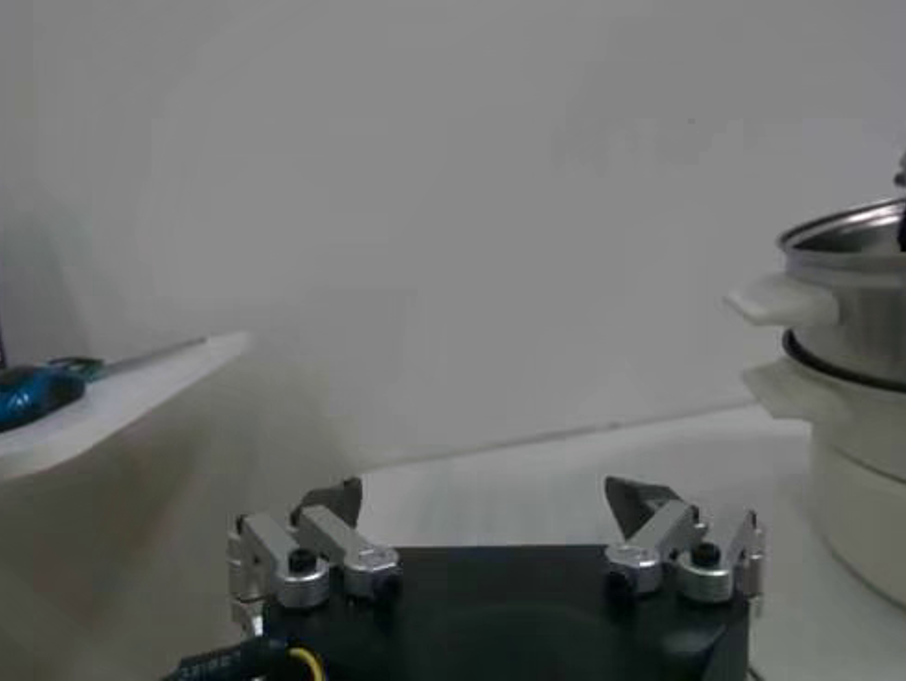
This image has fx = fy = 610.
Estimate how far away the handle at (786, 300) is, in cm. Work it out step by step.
Real size ~ 6.7 cm
Endpoints: (725, 300), (836, 300)
Size in pixels = 836 - 725 = 111 px
Depth = focal length * real size / size in pixels = 610 * 6.7 / 111 = 36.8 cm
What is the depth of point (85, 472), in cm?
80.9
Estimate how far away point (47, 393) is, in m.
0.420
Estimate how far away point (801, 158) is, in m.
0.636
